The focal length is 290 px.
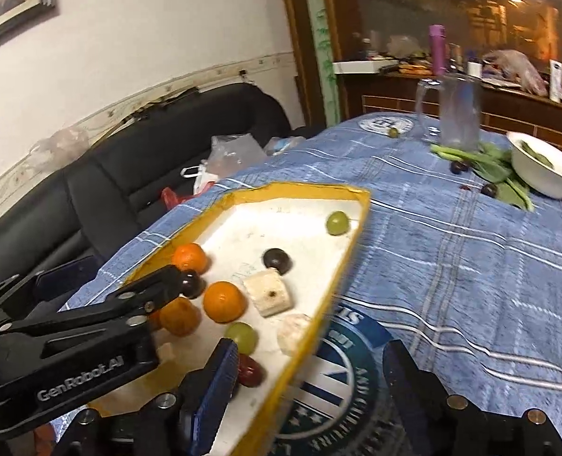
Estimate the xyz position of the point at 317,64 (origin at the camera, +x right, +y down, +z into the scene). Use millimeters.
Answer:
(179, -923, 1421)

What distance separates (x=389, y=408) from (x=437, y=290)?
112 mm

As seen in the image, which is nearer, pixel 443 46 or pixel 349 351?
pixel 349 351

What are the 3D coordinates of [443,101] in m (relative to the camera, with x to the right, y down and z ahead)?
(0.266, -0.227, 0.402)

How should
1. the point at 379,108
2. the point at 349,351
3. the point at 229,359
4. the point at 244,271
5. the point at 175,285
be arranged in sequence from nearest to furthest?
the point at 229,359 < the point at 175,285 < the point at 349,351 < the point at 244,271 < the point at 379,108

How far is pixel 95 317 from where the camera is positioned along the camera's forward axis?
9.5cm

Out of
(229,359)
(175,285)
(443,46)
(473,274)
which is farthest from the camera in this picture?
(443,46)

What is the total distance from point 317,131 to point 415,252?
1212mm

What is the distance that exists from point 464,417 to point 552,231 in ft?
1.057

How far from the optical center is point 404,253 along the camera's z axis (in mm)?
256

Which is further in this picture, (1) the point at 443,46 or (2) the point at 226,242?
(1) the point at 443,46

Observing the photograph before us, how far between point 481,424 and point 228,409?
16.1 cm

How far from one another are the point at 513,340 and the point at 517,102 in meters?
1.017

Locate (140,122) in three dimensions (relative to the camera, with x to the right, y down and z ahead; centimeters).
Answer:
(-56.9, -43.8, 101.6)

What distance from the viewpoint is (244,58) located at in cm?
138.8

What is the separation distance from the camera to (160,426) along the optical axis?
0.059 metres

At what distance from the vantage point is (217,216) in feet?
1.171

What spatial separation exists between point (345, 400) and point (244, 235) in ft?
0.731

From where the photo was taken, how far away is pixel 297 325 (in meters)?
0.196

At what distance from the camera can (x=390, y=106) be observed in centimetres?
112.6

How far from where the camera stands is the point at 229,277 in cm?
28.0

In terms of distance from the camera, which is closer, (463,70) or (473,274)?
(473,274)

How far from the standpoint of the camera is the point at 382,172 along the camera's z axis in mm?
405
